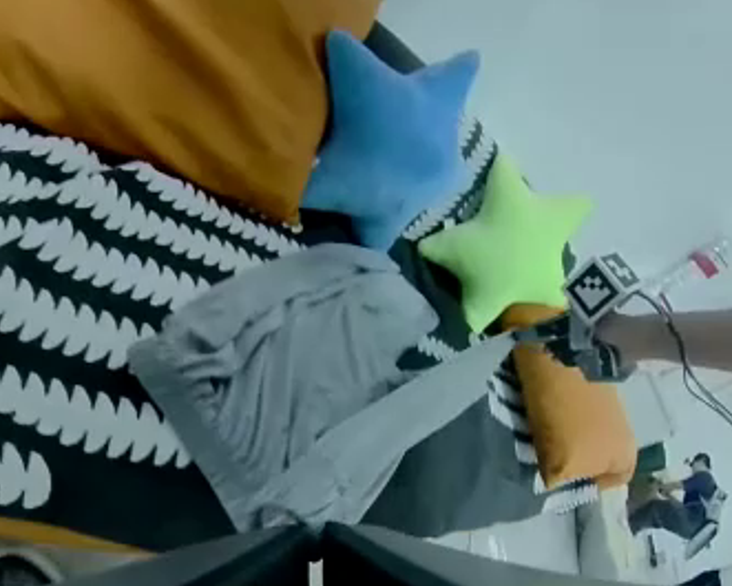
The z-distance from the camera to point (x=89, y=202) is 24 cm.
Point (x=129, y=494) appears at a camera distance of 17 cm.
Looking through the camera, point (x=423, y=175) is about 50 cm away.
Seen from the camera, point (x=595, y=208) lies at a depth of 95 cm.
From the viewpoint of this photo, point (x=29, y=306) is 17 cm away.
